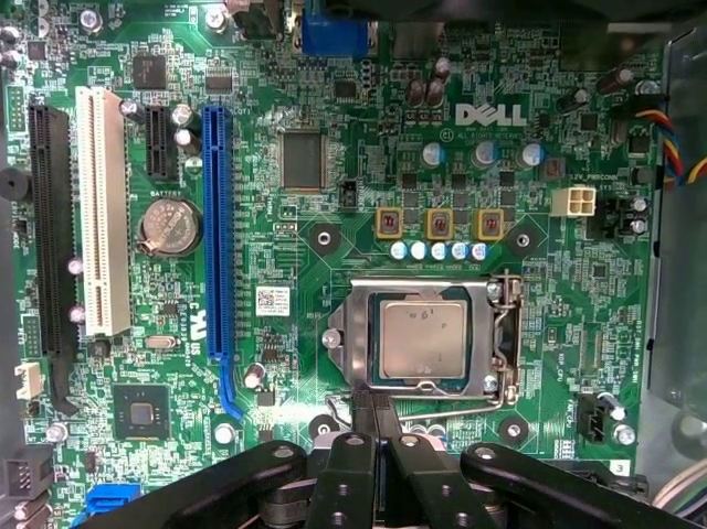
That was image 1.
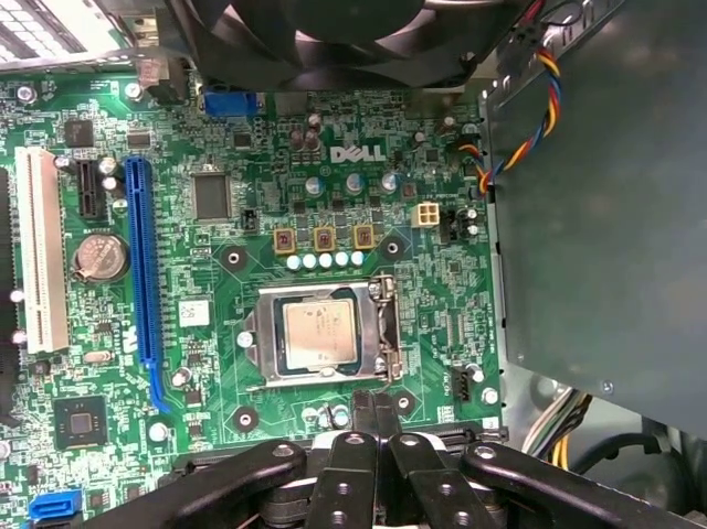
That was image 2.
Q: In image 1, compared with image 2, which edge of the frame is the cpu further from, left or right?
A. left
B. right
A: A
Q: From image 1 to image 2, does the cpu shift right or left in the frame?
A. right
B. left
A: B
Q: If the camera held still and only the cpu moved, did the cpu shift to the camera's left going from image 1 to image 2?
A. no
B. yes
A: B
